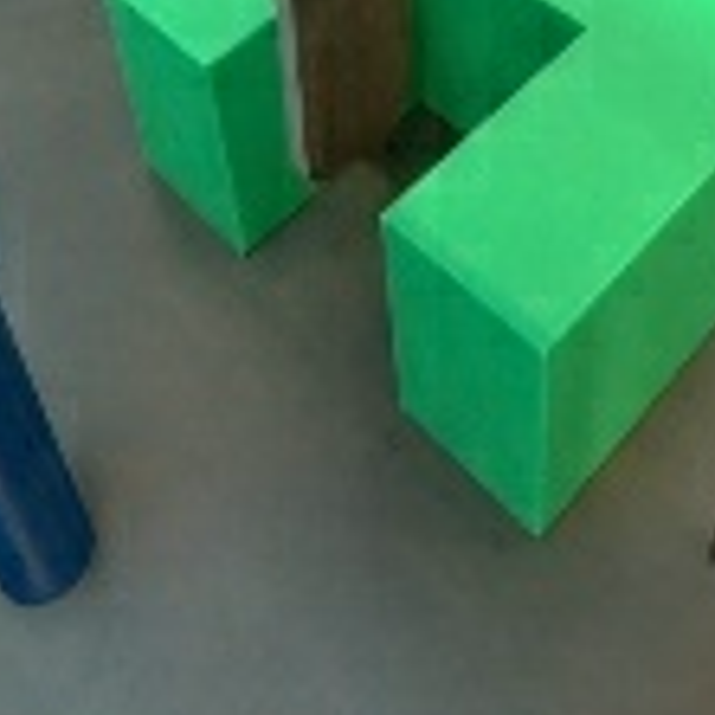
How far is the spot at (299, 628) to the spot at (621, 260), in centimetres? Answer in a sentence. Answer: The direct distance between the spot at (299, 628) and the spot at (621, 260) works out to 5.9 cm.
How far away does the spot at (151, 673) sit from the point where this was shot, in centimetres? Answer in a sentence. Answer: From the viewpoint of this photo, the spot at (151, 673) is 14.3 cm away.
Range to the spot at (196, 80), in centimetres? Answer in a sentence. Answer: The distance between the lens and the spot at (196, 80) is 17.0 cm.
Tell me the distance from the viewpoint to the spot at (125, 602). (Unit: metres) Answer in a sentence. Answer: The depth of the spot at (125, 602) is 0.150 m.
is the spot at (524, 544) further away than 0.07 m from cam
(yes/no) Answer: yes
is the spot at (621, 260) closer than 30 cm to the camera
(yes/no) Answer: yes
